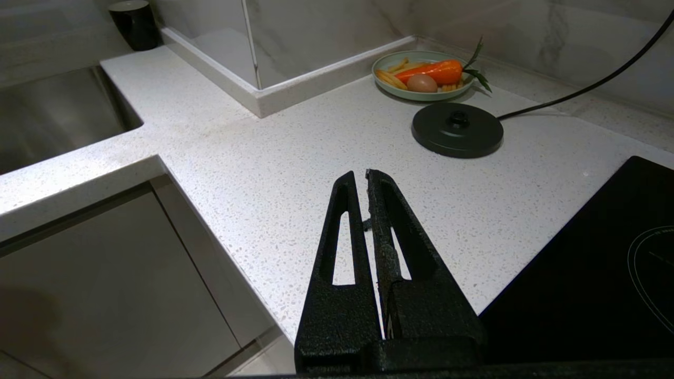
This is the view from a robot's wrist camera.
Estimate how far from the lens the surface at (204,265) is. approx. 29.7 in
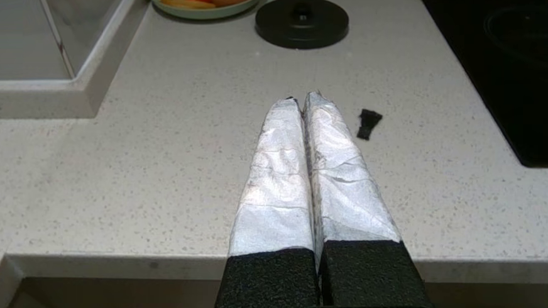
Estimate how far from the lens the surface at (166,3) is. approx. 24.9 in
